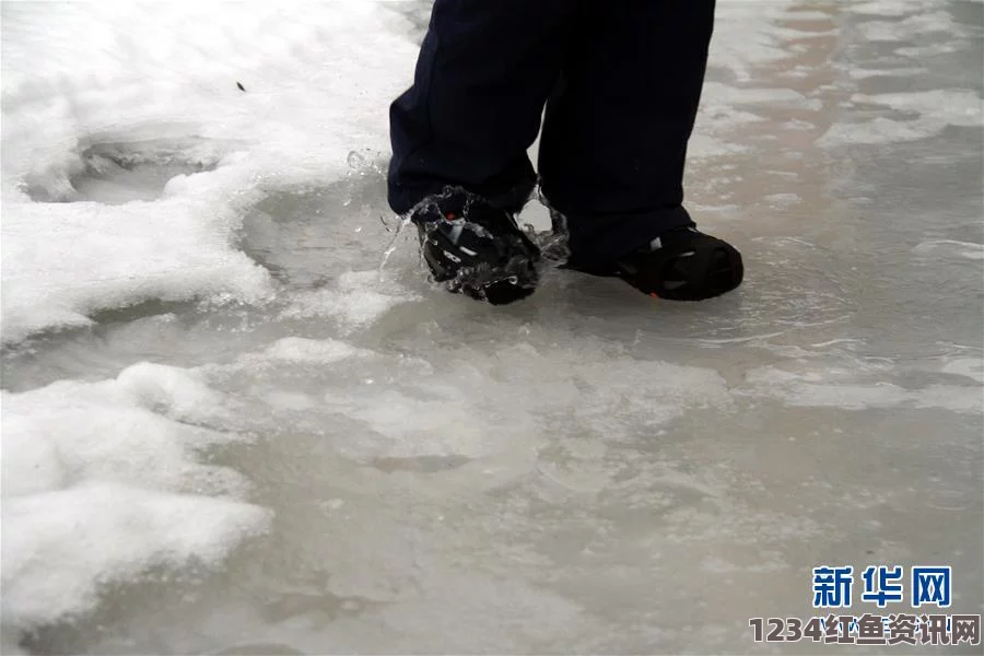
Question: the black boot at pixel (679, 267), width
Answer: 0.10 metres.

Question: Estimate the distance from the camera to the black boot at pixel (679, 267).
Answer: 2.34 metres.

